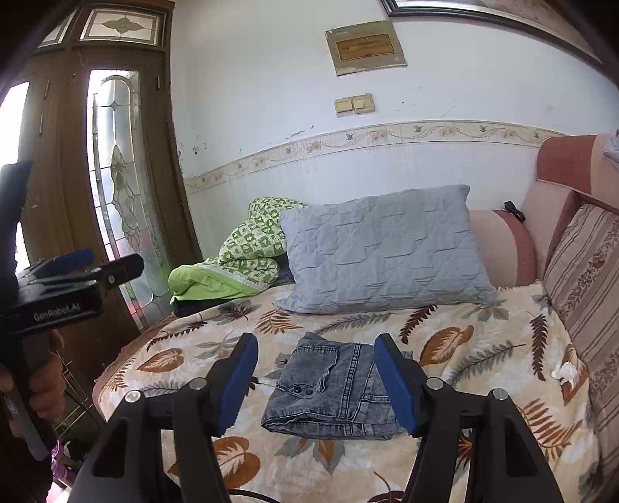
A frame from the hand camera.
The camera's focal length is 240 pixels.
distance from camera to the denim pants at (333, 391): 365 mm
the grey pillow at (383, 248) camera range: 668 mm
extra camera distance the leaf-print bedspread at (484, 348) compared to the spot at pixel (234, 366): 327 mm
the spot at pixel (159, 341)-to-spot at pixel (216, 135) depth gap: 481 mm
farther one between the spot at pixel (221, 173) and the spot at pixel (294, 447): the spot at pixel (221, 173)
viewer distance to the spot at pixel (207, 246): 1413 mm
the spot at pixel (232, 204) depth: 1264 mm
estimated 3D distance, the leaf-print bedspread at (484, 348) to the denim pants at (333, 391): 363 mm
